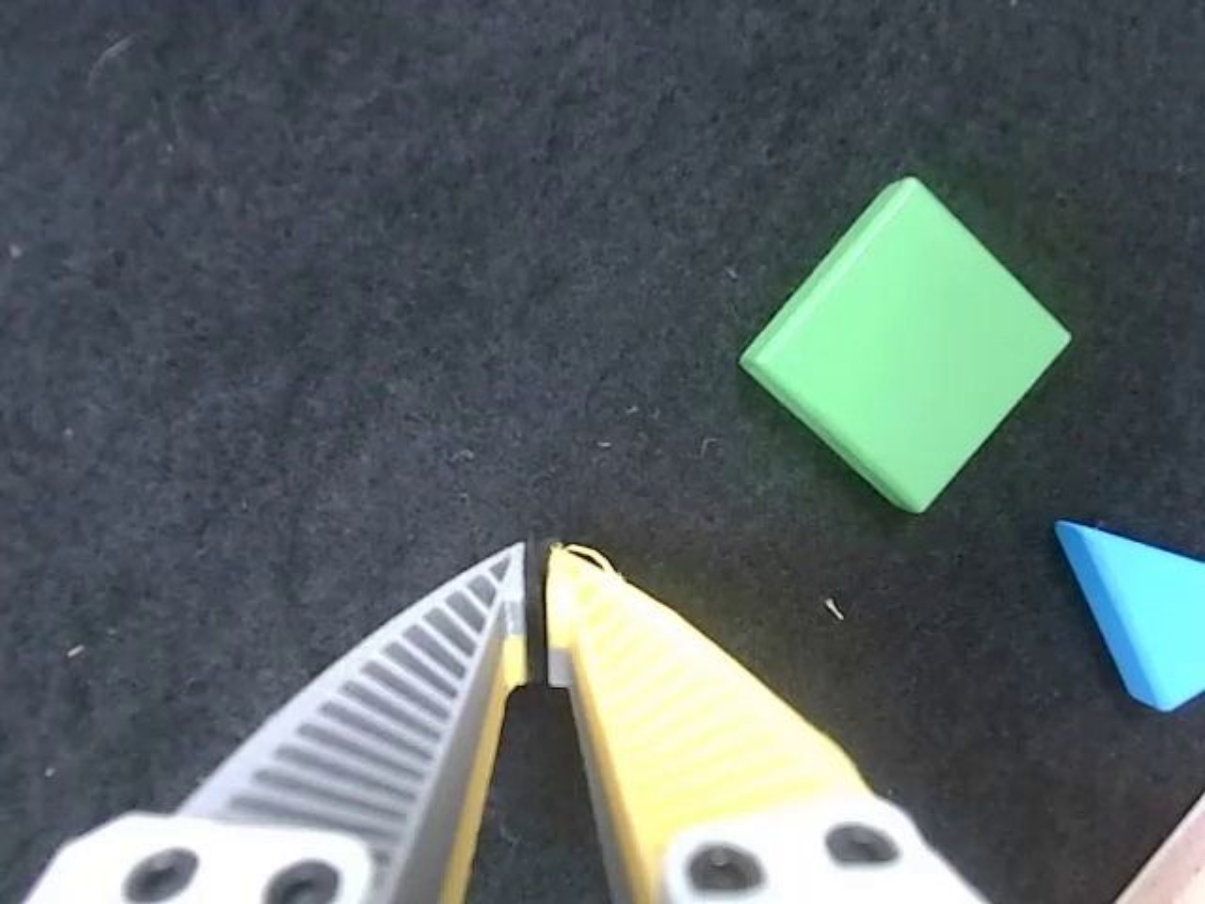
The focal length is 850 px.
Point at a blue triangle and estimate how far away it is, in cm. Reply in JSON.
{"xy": [1141, 605], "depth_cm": 13.4}
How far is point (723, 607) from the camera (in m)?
0.132
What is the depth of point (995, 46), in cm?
12.9
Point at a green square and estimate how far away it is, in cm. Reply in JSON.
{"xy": [906, 343], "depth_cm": 12.4}
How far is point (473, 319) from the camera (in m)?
0.124
